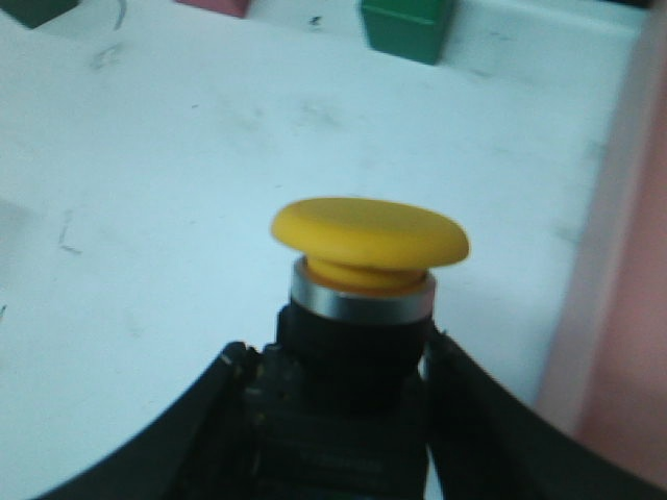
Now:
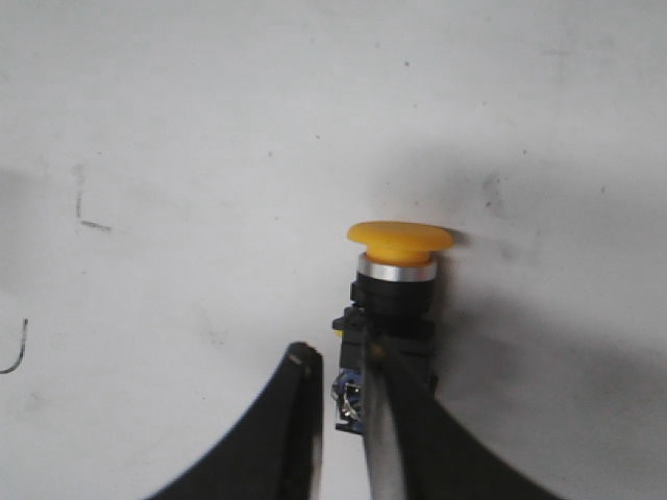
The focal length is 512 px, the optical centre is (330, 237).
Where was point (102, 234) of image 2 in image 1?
[74, 256]
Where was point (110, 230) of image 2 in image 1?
[80, 254]
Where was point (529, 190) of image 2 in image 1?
hidden
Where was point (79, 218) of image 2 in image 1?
[61, 243]
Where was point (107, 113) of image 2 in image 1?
[96, 181]
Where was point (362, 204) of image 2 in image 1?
[241, 258]
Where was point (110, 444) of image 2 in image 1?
[45, 400]
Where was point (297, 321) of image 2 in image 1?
[189, 326]
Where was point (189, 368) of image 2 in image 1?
[112, 350]
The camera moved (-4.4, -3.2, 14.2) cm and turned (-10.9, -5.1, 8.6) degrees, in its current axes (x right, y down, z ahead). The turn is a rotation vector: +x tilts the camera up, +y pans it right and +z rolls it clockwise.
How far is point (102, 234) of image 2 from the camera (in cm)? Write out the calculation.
Same point in image 1: (74, 256)
Lens distortion: small
Corrected for the turn = (74, 256) rotated by (10.9, 5.1, -8.6) degrees = (126, 193)
Parallax in y = 193 - 234 = -41 px
Pixels from centre = 193 - 237 = -44 px
Depth = (focal length * move down - pixels from centre * move ahead) / parallax = (512 * (-3.2) - (-44) * 14.2) / (-41) = (-1638.4 - (-624.8)) / (-41) = -1013.6 / (-41) = 24.7 cm
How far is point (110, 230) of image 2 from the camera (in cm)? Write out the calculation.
Same point in image 1: (80, 254)
Lens distortion: small
Corrected for the turn = (80, 254) rotated by (10.9, 5.1, -8.6) degrees = (131, 190)
Parallax in y = 190 - 230 = -40 px
Pixels from centre = 190 - 237 = -47 px
Depth = (focal length * move down - pixels from centre * move ahead) / parallax = (512 * (-3.2) - (-47) * 14.2) / (-40) = (-1638.4 - (-667.4)) / (-40) = -971 / (-40) = 24.3 cm
